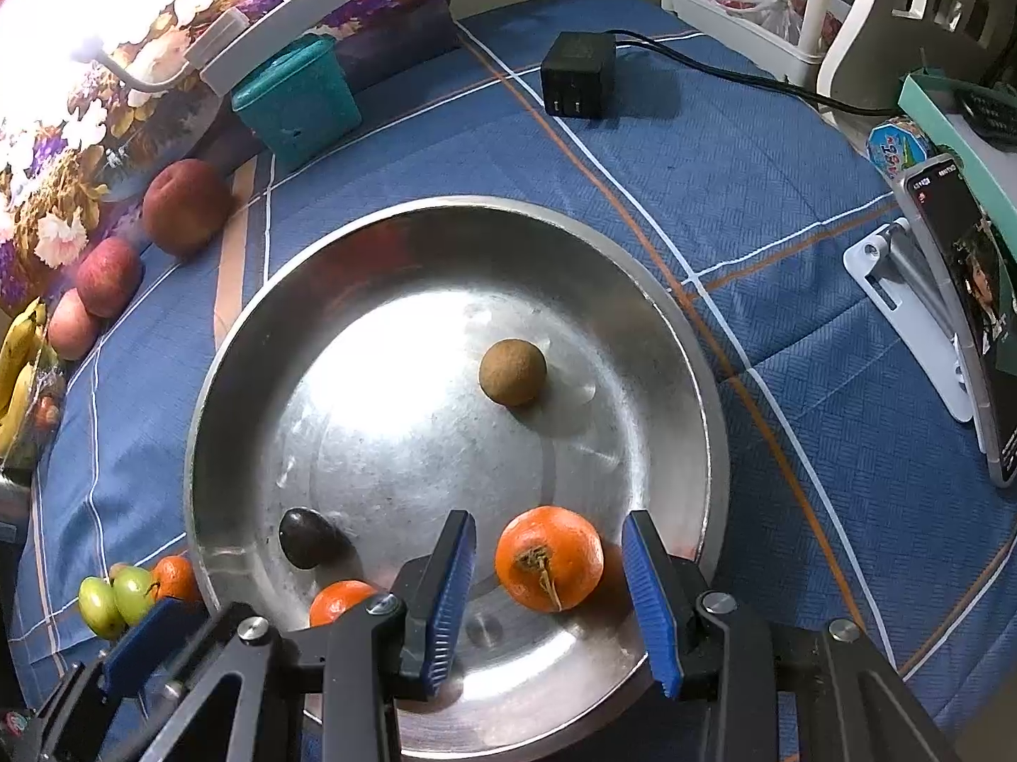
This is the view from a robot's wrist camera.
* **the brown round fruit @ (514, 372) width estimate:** 2.6 cm
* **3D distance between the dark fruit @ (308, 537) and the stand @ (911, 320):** 29.9 cm
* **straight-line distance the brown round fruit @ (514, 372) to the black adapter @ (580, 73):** 18.1 cm
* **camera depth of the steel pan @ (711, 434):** 13.1 cm
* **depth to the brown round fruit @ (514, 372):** 15.6 cm
